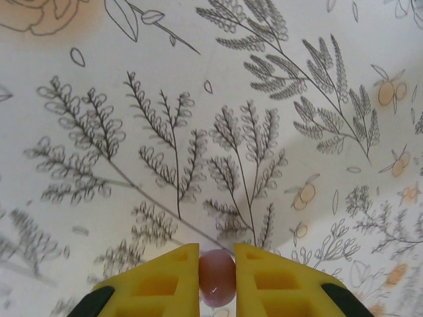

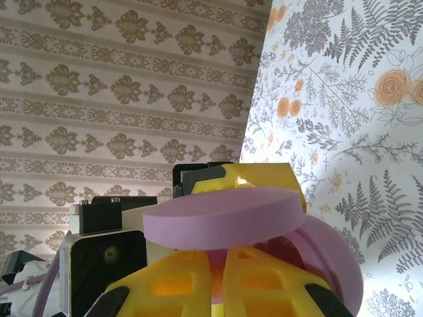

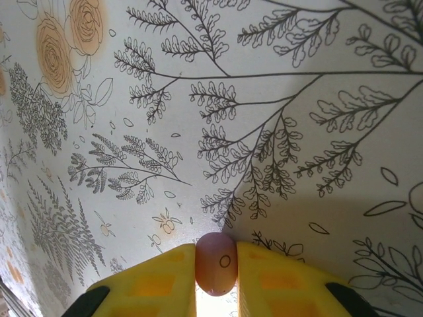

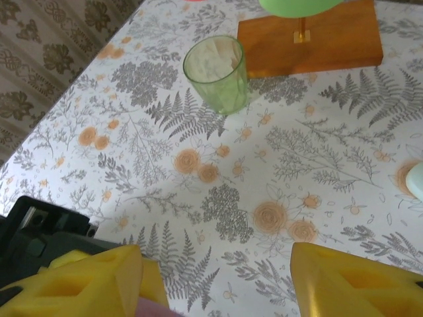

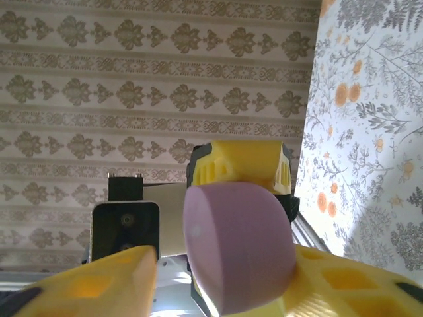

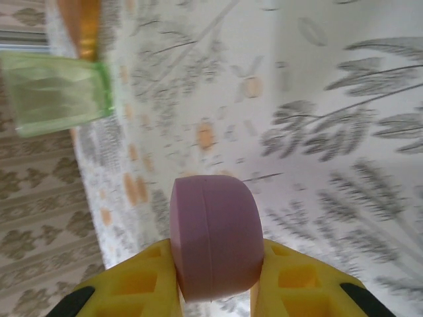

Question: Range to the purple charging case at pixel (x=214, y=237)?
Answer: approx. 2.8 inches

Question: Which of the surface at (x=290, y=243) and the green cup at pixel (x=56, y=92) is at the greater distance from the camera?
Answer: the green cup at pixel (x=56, y=92)

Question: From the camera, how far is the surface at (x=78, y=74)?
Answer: approx. 10.1 inches

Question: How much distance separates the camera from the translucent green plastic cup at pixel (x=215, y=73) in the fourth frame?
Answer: approx. 14.9 inches

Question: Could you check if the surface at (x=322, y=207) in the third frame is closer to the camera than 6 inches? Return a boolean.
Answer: true

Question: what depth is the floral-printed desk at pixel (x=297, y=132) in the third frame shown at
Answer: approx. 2.7 inches

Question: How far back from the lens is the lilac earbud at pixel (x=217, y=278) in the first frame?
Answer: approx. 3.4 inches

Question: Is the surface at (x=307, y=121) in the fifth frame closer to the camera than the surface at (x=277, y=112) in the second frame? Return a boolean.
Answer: false

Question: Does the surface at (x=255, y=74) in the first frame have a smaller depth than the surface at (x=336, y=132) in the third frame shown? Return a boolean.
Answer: false

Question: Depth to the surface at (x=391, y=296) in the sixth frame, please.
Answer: approx. 3.4 inches

